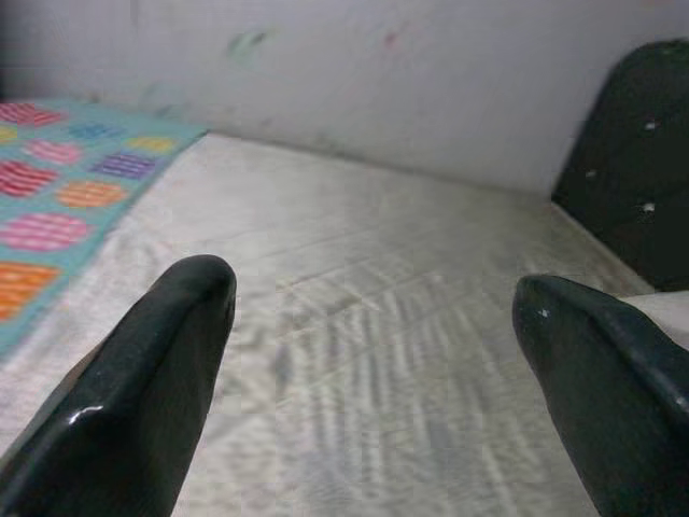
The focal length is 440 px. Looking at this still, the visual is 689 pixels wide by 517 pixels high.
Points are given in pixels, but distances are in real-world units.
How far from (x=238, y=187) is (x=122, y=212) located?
0.286m

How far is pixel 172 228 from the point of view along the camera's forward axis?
2.743 ft

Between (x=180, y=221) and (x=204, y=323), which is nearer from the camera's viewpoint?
(x=204, y=323)

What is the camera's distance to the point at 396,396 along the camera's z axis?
1.924ft

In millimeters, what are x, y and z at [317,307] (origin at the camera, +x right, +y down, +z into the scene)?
(-52, 82, 720)

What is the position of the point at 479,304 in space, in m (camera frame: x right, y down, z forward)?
(0.253, 0.090, 0.842)

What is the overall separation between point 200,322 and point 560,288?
0.070 m

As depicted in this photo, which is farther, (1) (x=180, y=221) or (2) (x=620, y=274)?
(2) (x=620, y=274)

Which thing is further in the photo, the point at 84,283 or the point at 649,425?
the point at 84,283

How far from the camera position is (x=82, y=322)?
58.5cm

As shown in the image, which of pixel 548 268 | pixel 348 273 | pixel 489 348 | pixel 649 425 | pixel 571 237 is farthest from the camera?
pixel 571 237

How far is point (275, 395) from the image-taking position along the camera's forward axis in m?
0.545

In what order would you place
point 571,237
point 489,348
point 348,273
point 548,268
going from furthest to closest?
point 571,237
point 548,268
point 348,273
point 489,348

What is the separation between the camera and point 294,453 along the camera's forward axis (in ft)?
1.578

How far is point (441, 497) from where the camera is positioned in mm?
474

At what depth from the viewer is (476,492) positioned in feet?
1.602

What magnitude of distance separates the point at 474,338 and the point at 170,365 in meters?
0.725

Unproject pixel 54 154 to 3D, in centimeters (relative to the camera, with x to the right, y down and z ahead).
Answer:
(-66.2, -23.2, 98.0)

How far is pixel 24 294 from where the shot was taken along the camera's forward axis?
607 mm

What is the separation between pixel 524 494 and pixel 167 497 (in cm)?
54.0

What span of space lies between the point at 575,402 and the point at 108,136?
1.298 m

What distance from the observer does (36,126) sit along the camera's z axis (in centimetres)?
107.2

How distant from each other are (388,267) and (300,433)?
44.3 centimetres
